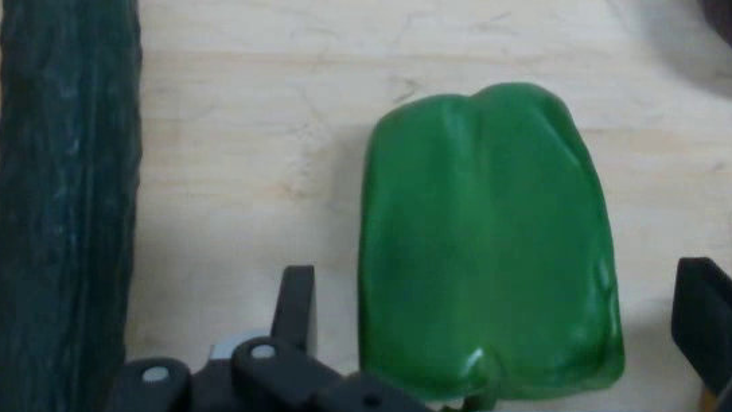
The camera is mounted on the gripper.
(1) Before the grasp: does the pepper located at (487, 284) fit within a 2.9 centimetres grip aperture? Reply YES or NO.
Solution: NO.
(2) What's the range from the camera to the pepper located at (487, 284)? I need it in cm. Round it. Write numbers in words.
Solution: Nineteen centimetres.
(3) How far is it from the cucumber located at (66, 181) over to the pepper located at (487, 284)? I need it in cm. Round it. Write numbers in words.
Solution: Twelve centimetres.
